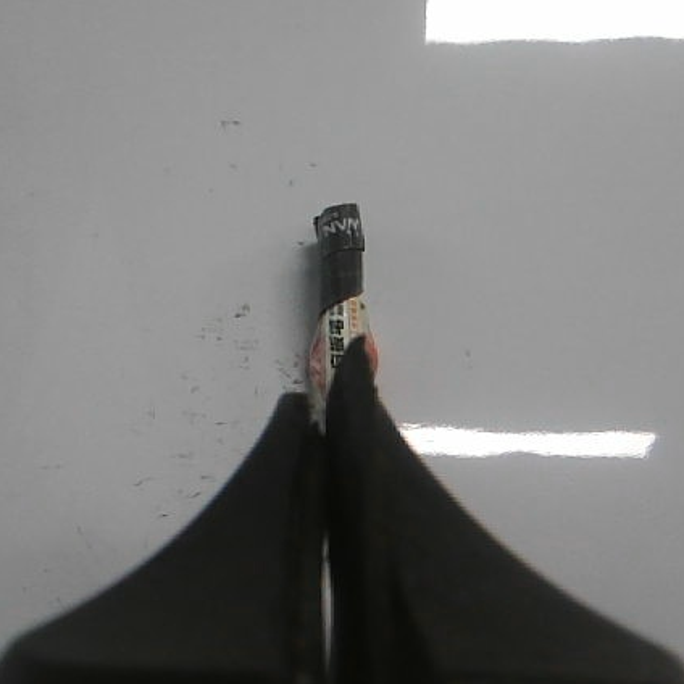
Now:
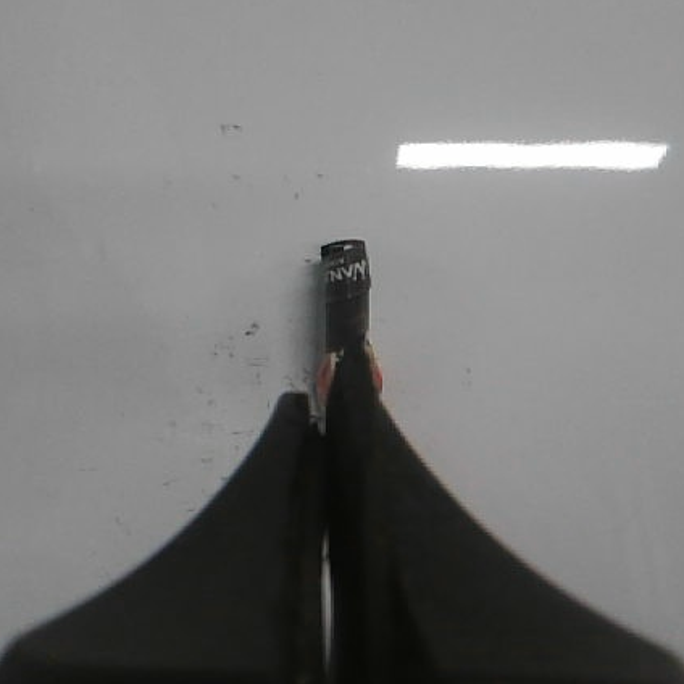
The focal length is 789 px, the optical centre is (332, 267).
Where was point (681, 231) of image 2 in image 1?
[664, 214]
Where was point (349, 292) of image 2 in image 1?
[343, 245]
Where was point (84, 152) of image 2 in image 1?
[90, 144]
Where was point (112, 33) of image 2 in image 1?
[128, 45]
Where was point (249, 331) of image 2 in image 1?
[239, 313]
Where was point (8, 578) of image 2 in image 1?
out of view
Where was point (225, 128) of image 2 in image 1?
[225, 123]
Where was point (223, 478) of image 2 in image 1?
[202, 476]
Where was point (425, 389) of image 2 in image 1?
[422, 375]
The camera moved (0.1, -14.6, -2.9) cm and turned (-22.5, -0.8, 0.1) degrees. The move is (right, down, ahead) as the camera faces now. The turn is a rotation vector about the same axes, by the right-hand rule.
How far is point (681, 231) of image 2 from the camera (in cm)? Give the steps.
Match in image 1: (664, 214)
Lens distortion: small
Corrected for the turn = (664, 214) rotated by (22.5, 0.8, -0.1) degrees = (716, -126)
Shift in y = -126 - 231 = -357 px
Pixels from centre = -126 - 267 = -393 px
Depth = (focal length * move down - pixels from centre * move ahead) / shift = (789 * (-14.6) - (-393) * (-2.9)) / (-357) = (-11519.4 - 1139.7) / (-357) = -12659.1 / (-357) = 35.5 cm
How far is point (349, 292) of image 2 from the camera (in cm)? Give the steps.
Match in image 1: (343, 245)
Lens distortion: small
Corrected for the turn = (343, 245) rotated by (22.5, 0.8, -0.1) degrees = (355, -86)
Shift in y = -86 - 292 = -378 px
Pixels from centre = -86 - 267 = -353 px
Depth = (focal length * move down - pixels from centre * move ahead) / shift = (789 * (-14.6) - (-353) * (-2.9)) / (-378) = (-11519.4 - 1023.7) / (-378) = -12543.1 / (-378) = 33.2 cm
